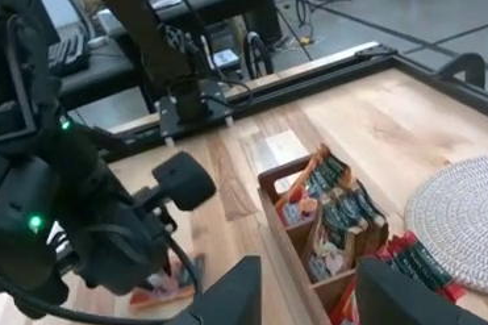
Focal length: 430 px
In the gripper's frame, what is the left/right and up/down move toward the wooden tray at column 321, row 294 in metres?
0.029 metres right; 0.122 metres down
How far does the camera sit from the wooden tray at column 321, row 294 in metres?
0.316 metres
